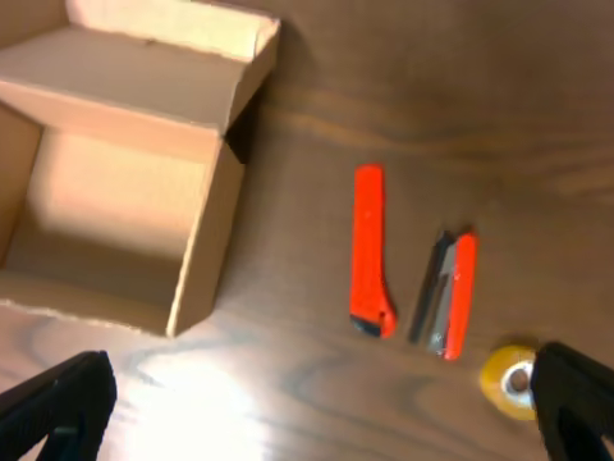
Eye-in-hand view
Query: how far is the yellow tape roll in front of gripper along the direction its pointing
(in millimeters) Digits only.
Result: 189
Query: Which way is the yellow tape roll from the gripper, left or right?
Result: right
